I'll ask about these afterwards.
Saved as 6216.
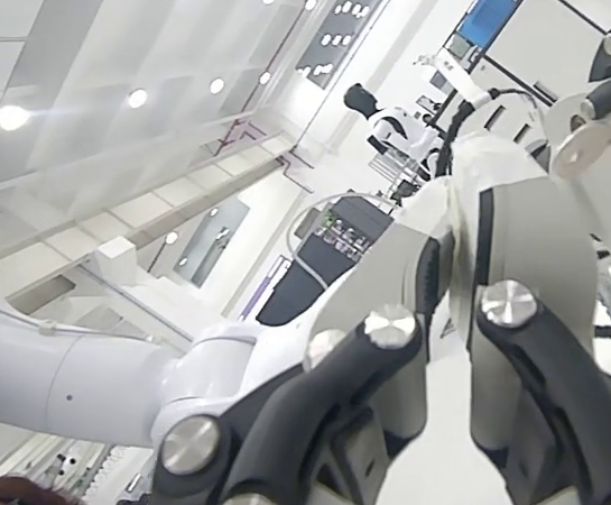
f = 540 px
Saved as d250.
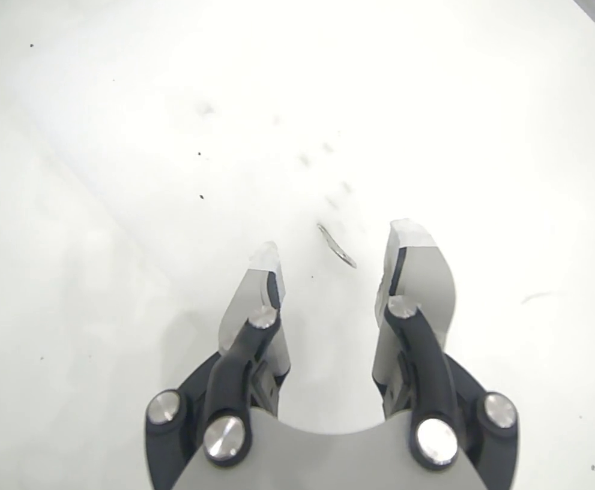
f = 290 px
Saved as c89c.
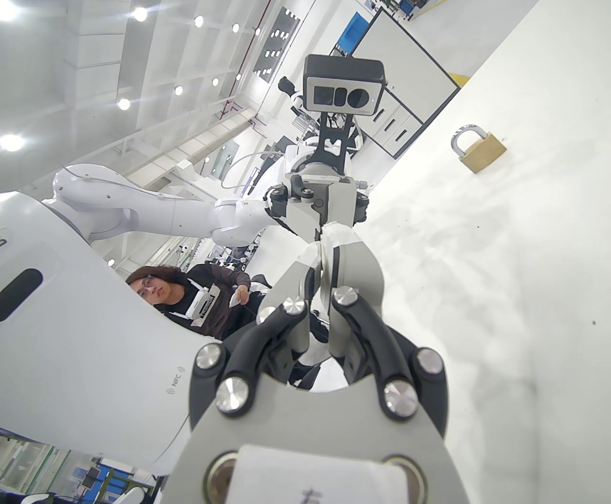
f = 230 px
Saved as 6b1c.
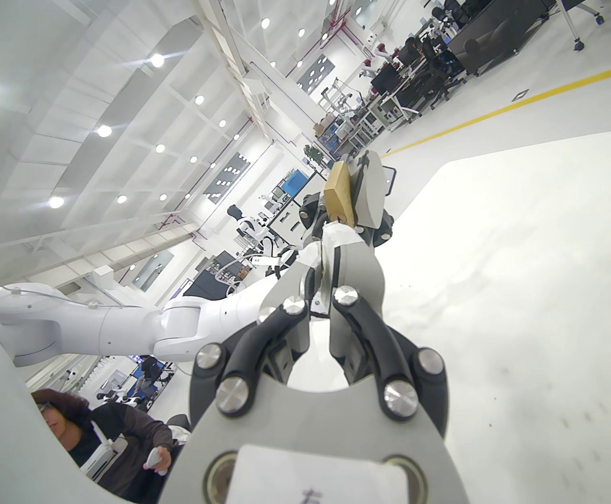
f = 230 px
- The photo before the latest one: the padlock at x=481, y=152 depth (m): 0.28
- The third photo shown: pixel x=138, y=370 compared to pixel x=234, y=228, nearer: pixel x=138, y=370
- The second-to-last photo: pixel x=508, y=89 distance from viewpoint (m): 0.33
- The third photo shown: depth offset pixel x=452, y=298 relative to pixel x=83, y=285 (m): -0.06
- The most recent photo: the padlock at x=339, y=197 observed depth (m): 0.19
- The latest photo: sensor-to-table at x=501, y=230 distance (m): 0.32
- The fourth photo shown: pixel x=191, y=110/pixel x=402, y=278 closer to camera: pixel x=402, y=278
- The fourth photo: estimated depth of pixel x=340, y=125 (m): 5.86
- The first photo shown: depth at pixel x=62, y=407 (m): 0.56
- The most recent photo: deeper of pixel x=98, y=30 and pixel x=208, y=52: pixel x=208, y=52
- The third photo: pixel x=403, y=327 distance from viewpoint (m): 0.28
